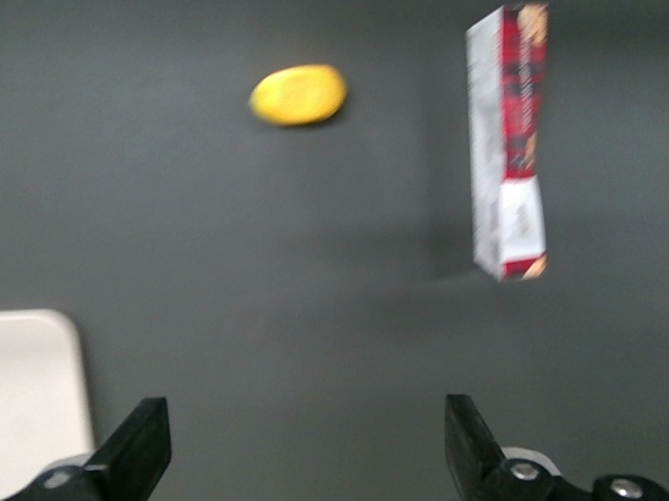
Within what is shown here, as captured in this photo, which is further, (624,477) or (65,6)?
(65,6)

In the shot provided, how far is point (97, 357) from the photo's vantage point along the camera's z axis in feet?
1.57

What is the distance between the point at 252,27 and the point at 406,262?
0.868ft

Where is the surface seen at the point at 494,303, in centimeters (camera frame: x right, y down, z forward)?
(16.7, 5.5, 49.2)

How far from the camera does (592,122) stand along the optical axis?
0.46m

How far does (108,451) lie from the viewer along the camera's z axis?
11.8 cm

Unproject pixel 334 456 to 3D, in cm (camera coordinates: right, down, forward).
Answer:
(0.0, 22.5, 51.9)

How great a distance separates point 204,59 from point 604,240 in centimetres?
43.3

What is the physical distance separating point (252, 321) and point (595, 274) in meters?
0.36

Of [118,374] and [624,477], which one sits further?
[118,374]

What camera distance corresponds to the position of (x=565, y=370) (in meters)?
0.51

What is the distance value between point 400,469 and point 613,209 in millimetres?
359

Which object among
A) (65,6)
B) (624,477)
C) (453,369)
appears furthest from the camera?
(453,369)

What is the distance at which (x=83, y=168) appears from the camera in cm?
44.2

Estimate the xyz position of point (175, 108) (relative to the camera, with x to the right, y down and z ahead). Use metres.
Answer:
(-0.147, -0.131, 0.436)

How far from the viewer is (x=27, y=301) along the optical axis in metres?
0.46

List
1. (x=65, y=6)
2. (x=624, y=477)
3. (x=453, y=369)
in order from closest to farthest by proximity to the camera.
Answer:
(x=624, y=477) → (x=65, y=6) → (x=453, y=369)

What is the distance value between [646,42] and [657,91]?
0.05 meters

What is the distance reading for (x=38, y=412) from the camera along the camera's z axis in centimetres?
49.0

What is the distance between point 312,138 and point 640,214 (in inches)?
13.51

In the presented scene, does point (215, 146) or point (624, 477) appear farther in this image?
point (215, 146)

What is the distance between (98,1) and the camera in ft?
1.36

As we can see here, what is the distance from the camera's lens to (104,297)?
46.8 centimetres
